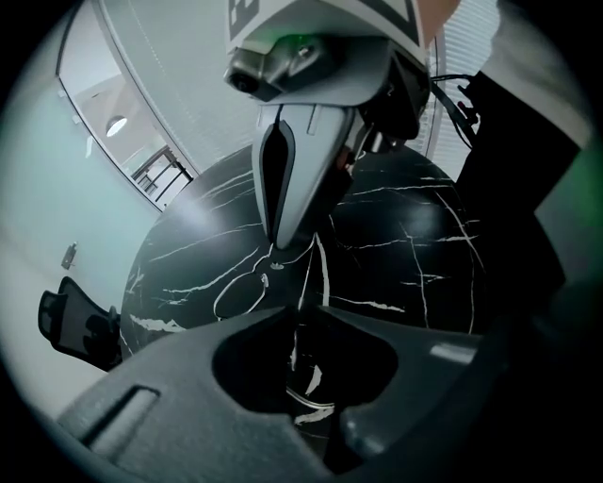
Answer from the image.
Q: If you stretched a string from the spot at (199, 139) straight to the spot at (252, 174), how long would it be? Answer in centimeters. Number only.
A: 52.5
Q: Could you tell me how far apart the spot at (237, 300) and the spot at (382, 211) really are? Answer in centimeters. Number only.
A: 20.2
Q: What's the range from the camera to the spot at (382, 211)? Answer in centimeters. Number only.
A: 15.9
